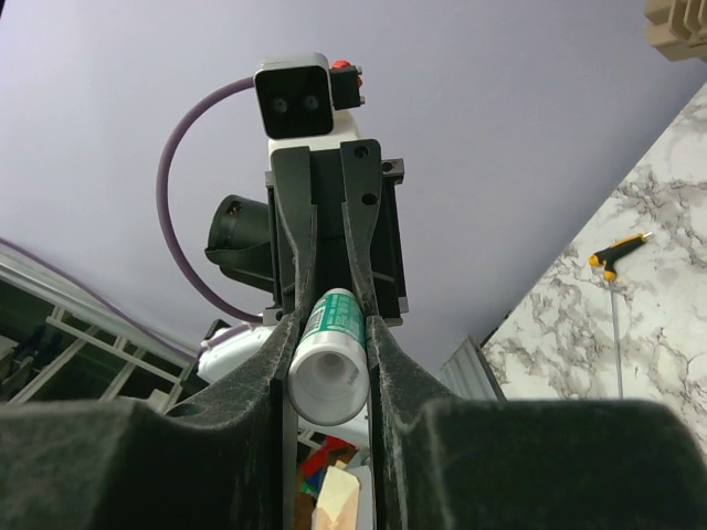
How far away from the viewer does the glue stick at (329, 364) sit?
4.7 inches

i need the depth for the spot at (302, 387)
4.5 inches

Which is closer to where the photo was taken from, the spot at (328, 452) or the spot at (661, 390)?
The spot at (661, 390)

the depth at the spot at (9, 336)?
103.5 inches

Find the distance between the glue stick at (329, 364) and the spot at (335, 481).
36.9 inches

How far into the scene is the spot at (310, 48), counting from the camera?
25.2 inches

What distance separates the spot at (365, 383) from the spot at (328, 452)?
112.9 inches

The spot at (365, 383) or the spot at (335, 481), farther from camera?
The spot at (335, 481)

